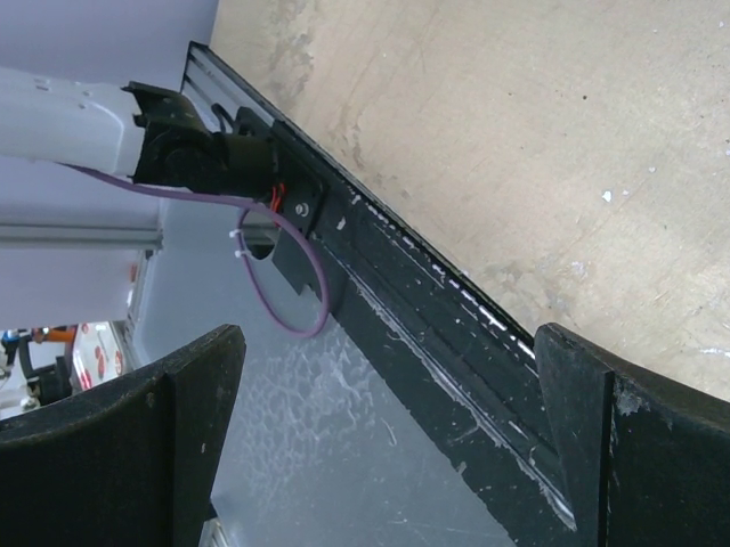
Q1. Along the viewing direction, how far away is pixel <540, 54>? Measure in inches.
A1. about 12 in

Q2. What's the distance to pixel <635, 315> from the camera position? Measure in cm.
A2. about 26 cm

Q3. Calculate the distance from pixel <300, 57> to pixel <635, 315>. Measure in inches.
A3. about 16 in

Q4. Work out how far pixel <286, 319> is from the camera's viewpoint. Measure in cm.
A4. about 52 cm

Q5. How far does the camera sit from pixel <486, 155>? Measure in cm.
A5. about 33 cm

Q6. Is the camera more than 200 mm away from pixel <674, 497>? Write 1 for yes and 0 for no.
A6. 0

